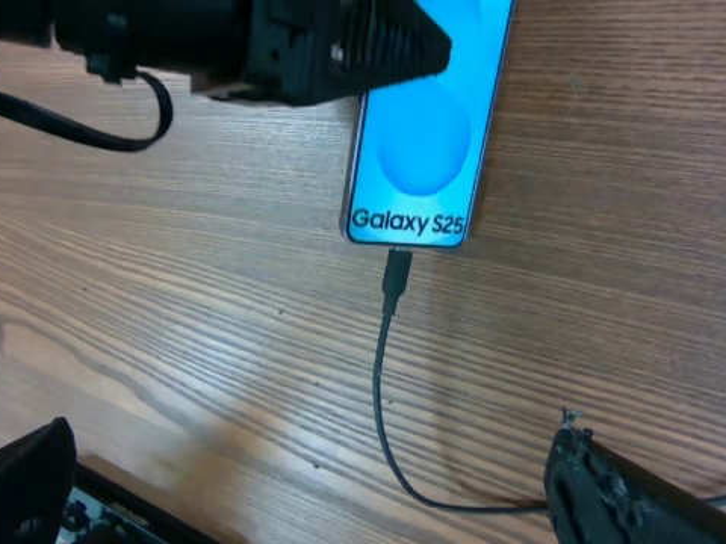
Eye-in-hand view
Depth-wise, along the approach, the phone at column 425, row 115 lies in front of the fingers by 17 cm.
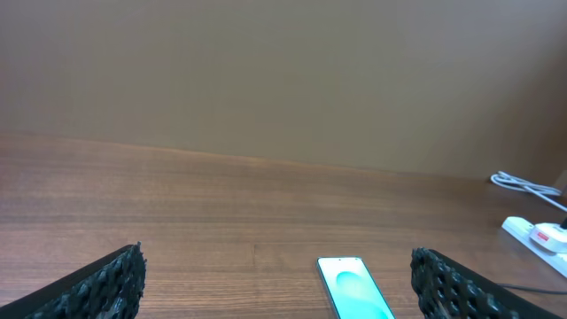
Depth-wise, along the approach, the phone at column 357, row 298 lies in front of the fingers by 17 cm.
